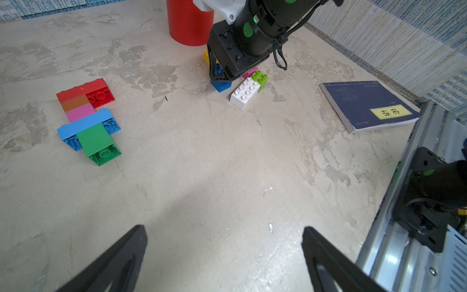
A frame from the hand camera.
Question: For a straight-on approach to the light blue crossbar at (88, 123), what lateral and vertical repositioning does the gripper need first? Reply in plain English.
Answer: Slide 7.3 inches left and 0.3 inches up.

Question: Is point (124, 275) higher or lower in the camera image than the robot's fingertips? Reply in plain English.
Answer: Point (124, 275) is lower in the camera image.

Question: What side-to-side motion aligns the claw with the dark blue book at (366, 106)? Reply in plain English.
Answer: 12.5 inches right, approximately.

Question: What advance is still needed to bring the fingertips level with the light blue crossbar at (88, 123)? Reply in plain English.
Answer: Around 5.7 inches forward.

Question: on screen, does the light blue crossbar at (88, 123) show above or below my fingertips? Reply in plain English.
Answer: In the camera image, the light blue crossbar at (88, 123) is above the fingertips.

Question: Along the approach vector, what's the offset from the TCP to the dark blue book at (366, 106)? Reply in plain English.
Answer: 11.8 inches more.

